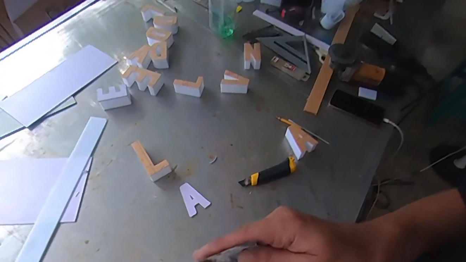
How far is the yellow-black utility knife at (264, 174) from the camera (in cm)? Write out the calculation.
Opposite edges: (243, 186), (295, 161)
True size parallel to the image plane ≈ 15.1 cm
Apparent size = √((295 − 243)² + (186 − 161)²) = 58 px
Focal length ≈ 270 px
Distance = focal length × true size / apparent size = 270 × 15.1 / 58 = 70.3 cm
